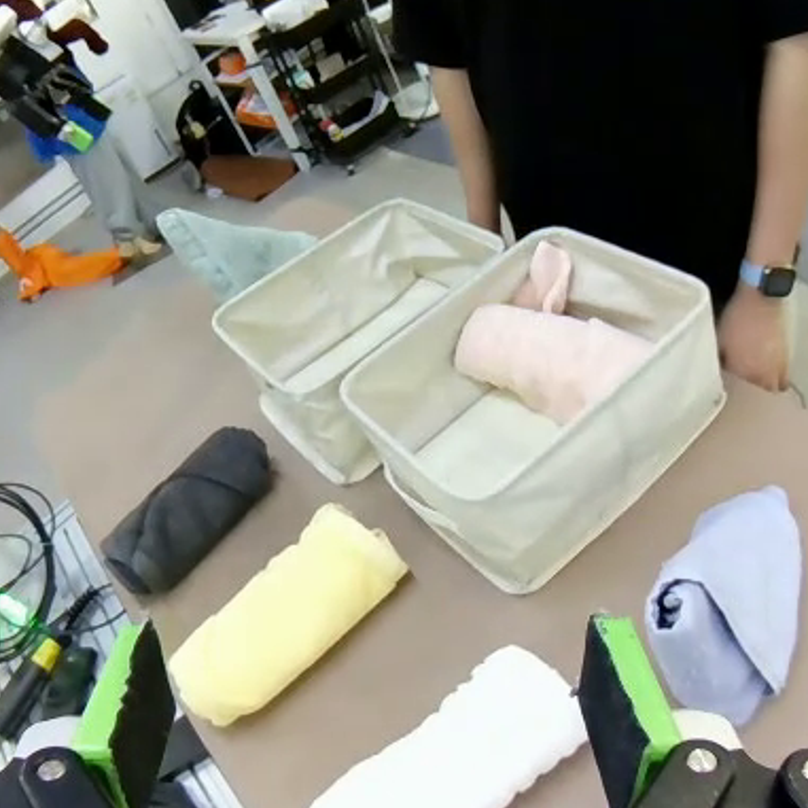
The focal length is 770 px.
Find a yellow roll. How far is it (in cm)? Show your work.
Position in the image: (319, 588)
Endpoints: (247, 583), (319, 657)
Apparent size = sqrt((319 - 247)^2 + (657 - 583)^2) = 103 px
Actual size: about 8.9 cm
Distance from the camera = focal length * actual size / apparent size = 770 * 8.9 / 103 = 66.5 cm
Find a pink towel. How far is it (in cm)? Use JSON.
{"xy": [558, 361], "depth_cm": 62.1}
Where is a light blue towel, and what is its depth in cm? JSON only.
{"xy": [717, 635], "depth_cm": 42.2}
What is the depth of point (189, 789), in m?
0.763
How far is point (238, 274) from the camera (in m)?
1.001
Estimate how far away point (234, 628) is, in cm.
62.8
